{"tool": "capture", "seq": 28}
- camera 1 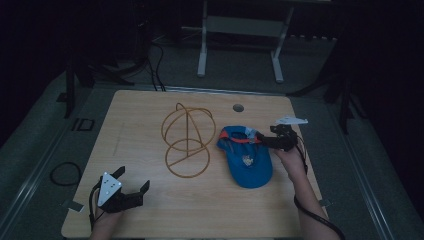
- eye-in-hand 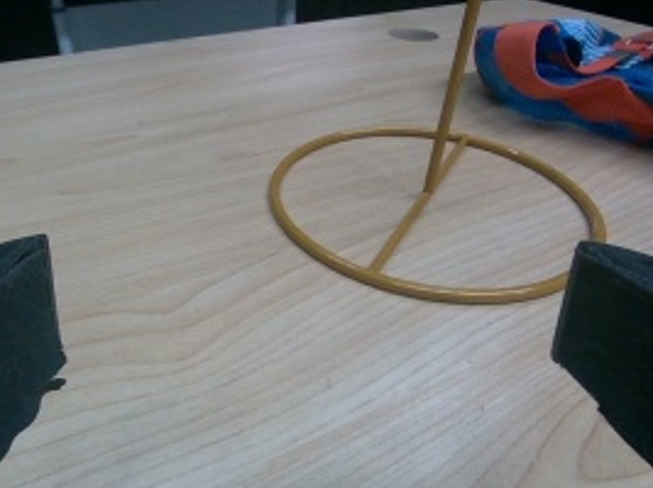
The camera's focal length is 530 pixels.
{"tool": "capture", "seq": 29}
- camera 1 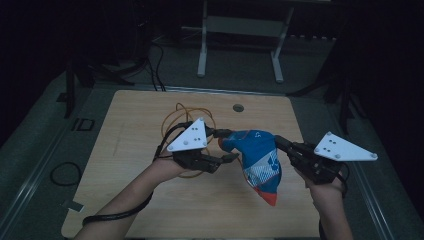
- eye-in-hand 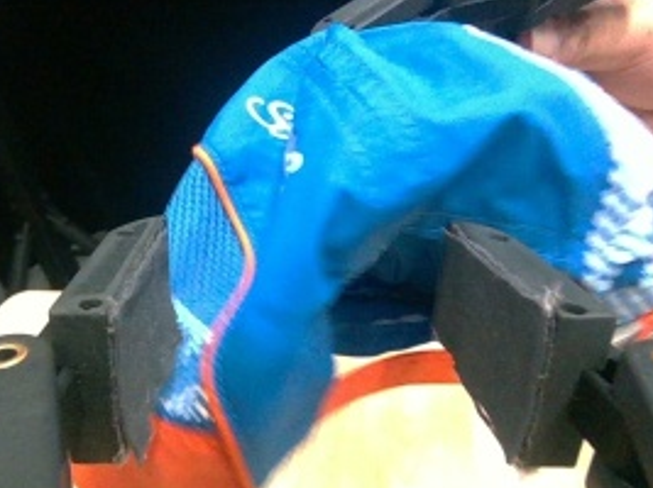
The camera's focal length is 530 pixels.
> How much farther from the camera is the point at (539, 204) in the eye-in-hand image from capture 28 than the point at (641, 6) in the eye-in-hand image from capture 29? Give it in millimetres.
80
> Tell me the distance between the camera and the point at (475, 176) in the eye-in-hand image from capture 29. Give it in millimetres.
116
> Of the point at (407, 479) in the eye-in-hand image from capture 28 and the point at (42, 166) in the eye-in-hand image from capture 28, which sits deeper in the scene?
point at (42, 166) in the eye-in-hand image from capture 28
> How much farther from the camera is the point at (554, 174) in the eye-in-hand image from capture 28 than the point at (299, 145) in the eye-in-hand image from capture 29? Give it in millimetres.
179
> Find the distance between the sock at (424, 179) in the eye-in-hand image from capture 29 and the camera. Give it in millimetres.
115
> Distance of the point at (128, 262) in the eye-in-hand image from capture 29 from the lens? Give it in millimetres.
83
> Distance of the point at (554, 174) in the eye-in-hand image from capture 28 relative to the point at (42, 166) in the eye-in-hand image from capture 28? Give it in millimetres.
282
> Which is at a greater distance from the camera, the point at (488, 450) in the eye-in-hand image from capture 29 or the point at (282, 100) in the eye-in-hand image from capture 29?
point at (488, 450) in the eye-in-hand image from capture 29
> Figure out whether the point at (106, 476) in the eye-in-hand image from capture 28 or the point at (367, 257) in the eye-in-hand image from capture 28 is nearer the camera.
point at (106, 476) in the eye-in-hand image from capture 28
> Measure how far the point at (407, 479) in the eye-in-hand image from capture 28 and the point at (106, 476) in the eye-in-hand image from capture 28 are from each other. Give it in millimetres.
84
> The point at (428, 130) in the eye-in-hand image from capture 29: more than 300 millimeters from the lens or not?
No
